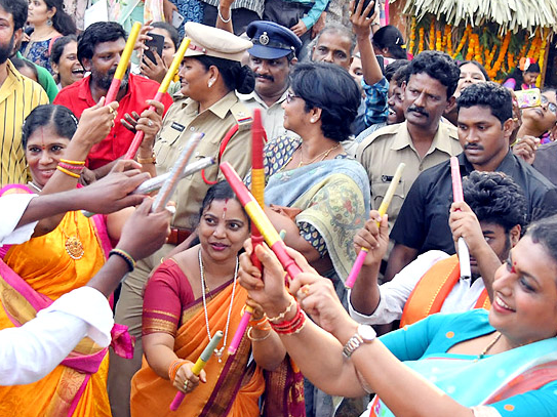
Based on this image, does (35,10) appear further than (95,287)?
Yes

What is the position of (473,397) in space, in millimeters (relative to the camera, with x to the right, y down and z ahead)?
(414, 403, 2240)

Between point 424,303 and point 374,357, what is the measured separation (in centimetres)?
144

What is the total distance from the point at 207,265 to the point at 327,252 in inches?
17.5

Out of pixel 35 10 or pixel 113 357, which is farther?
pixel 35 10

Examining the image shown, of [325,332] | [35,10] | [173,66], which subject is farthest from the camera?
[35,10]

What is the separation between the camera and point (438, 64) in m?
4.43

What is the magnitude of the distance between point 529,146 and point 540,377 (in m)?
3.11

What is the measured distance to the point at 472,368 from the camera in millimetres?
2310

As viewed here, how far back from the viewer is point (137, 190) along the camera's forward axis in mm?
2586

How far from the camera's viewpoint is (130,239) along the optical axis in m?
2.42

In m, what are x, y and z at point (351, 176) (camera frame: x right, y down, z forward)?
(0.27, -0.12, 3.87)

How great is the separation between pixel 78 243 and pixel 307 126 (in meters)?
1.00

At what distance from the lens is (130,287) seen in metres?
4.41

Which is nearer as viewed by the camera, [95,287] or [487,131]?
[95,287]

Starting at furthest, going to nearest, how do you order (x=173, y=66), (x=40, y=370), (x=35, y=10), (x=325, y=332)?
1. (x=35, y=10)
2. (x=173, y=66)
3. (x=325, y=332)
4. (x=40, y=370)

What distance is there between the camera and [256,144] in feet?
8.22

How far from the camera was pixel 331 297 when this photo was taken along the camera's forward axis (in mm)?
2141

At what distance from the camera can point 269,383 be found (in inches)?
150

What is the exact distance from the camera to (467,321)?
2.53 meters

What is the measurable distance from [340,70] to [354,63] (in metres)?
2.02

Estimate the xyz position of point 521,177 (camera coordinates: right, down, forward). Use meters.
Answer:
(0.98, -0.12, 4.26)

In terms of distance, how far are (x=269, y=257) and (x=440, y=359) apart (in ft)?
1.59
